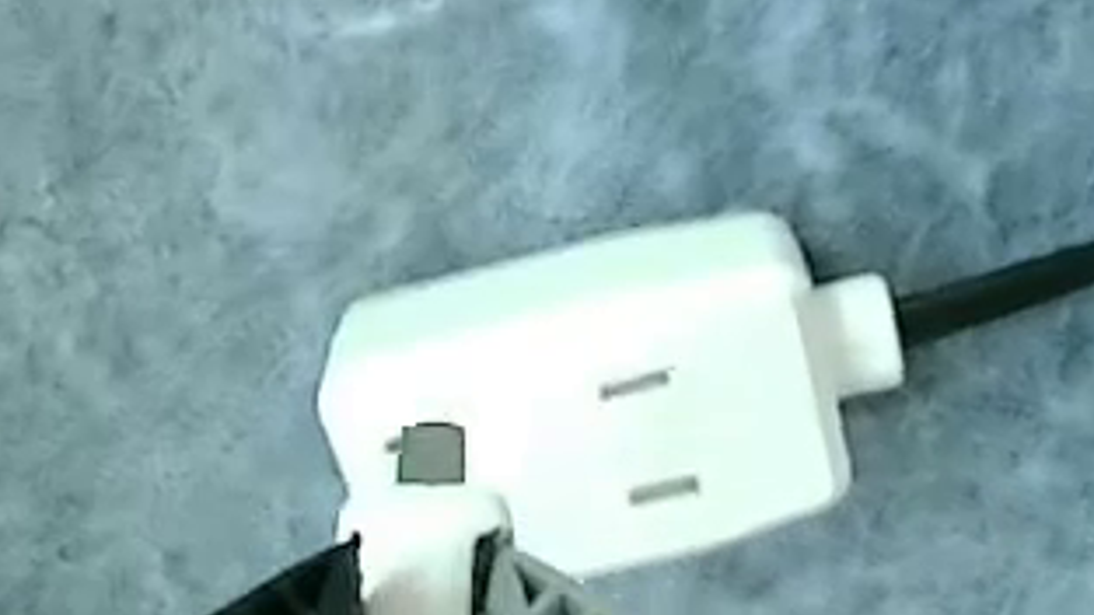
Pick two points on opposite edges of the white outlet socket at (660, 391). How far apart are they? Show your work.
Real span ~ 5.7 cm
Opposite edges: (342, 471), (895, 333)
Span in the image = sqrt((895 - 342)**2 + (471 - 333)**2) = 570 px
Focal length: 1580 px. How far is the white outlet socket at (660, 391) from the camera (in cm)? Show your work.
Depth = focal length * real span / span in the image = 1580 * 5.7 / 570 = 15.8 cm
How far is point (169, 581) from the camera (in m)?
0.20
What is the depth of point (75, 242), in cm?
18.4
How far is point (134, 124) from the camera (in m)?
0.18
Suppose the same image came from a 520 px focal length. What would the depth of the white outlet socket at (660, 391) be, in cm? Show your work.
Depth = focal length * real span / span in the image = 520 * 5.7 / 570 = 5.2 cm
